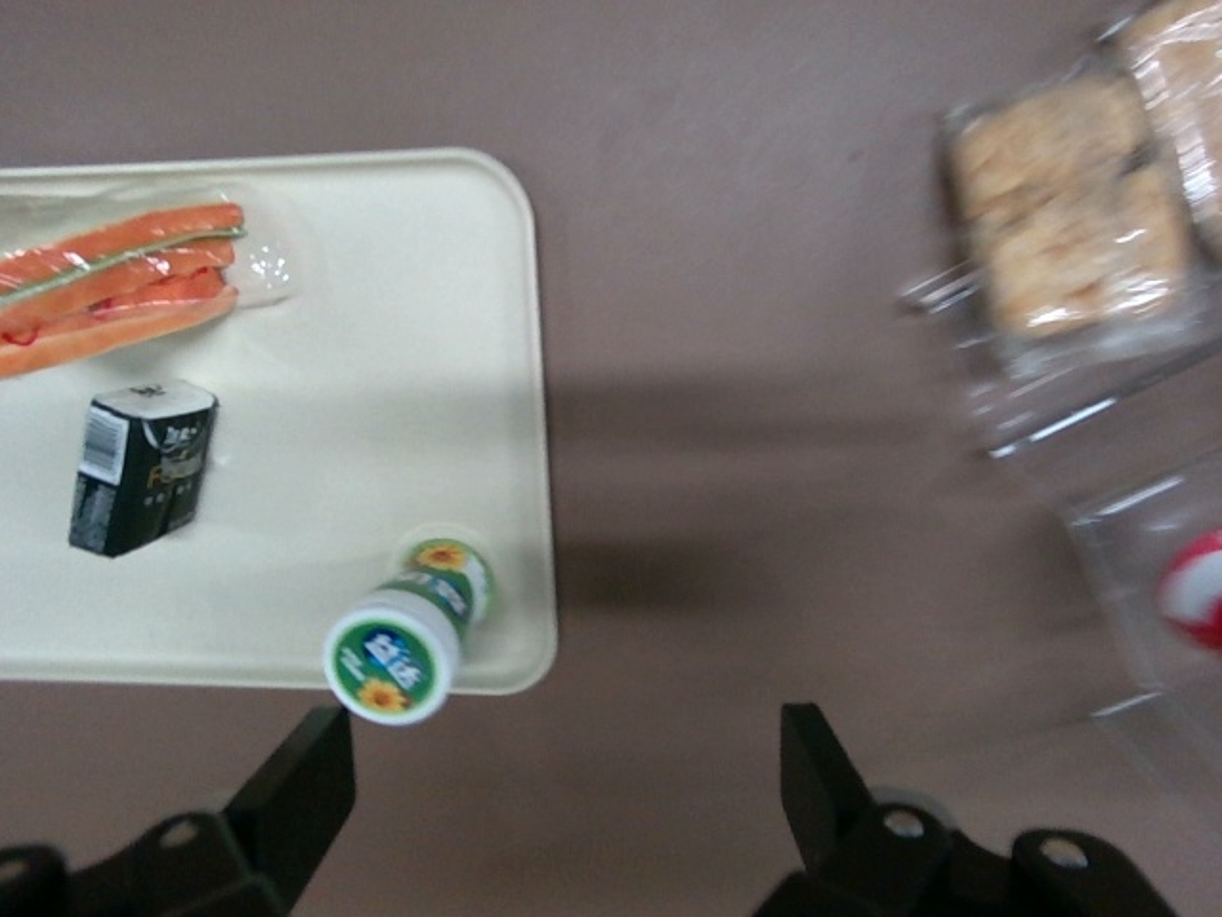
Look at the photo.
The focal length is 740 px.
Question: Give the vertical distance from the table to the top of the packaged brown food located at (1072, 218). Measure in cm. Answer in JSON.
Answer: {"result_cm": 6.0}

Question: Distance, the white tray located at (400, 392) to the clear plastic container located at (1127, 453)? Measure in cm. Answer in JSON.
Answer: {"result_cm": 34.1}

